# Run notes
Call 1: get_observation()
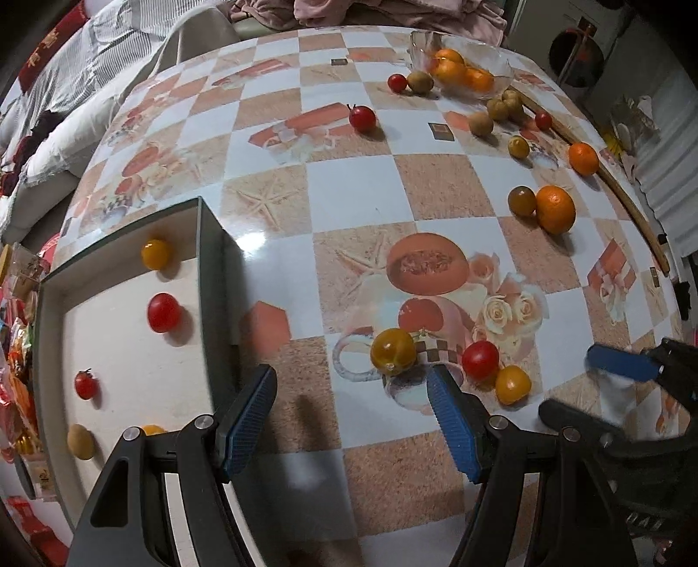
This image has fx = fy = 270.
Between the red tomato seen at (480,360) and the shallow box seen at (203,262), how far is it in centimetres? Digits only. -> 15.3
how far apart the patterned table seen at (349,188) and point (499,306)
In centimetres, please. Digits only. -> 12.7
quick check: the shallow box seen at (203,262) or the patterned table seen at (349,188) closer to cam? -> shallow box
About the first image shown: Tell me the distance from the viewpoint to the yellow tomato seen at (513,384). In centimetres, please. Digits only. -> 12.3
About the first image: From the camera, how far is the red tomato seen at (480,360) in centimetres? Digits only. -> 12.6
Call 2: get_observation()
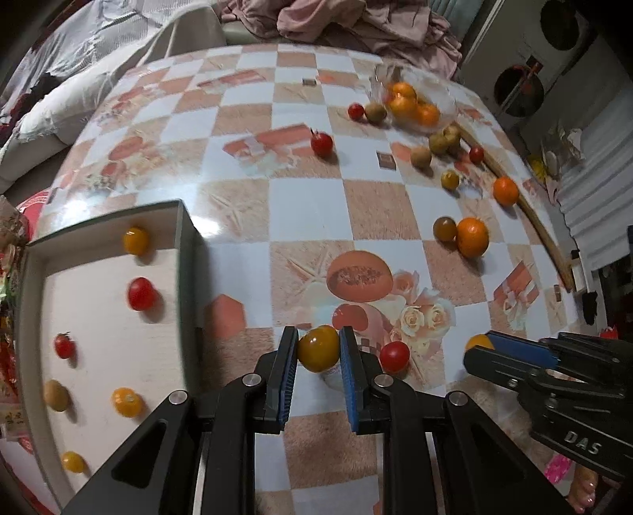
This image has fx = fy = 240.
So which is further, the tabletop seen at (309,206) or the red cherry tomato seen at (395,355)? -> tabletop
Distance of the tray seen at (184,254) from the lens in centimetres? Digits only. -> 14.3
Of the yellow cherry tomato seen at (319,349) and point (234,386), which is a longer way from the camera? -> yellow cherry tomato seen at (319,349)
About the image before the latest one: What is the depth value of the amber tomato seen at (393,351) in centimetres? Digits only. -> 12.5
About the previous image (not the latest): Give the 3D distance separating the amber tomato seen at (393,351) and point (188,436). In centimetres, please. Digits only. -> 9.5
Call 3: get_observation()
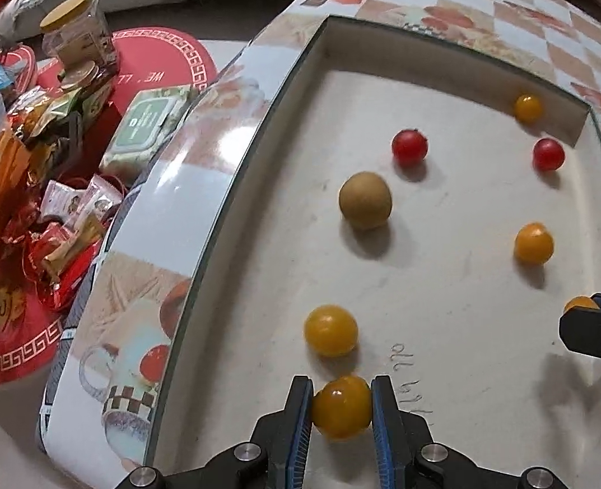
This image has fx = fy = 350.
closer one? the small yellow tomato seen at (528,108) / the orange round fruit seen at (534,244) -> orange round fruit
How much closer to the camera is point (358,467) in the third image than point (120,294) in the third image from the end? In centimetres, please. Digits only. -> 2.7
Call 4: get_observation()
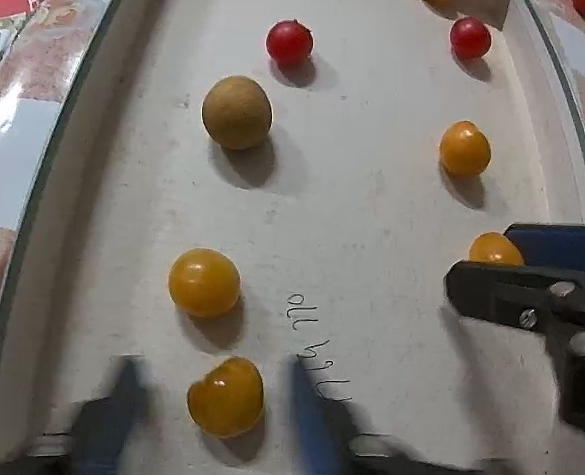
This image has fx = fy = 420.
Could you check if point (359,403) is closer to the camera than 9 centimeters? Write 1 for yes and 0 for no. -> 0
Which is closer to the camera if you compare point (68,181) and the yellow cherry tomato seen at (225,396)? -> yellow cherry tomato seen at (225,396)
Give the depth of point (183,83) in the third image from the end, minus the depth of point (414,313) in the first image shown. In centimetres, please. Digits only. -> 9.7
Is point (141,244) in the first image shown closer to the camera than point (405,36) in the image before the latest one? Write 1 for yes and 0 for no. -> 1
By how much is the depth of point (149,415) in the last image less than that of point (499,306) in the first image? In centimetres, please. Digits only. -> 3.3
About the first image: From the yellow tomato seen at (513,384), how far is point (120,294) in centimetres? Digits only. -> 27.0
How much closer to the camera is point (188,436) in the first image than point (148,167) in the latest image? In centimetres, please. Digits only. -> 8.3
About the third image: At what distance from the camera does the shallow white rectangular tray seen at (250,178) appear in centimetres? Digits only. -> 15.8
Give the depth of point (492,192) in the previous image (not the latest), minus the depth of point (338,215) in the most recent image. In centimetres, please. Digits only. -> 2.7
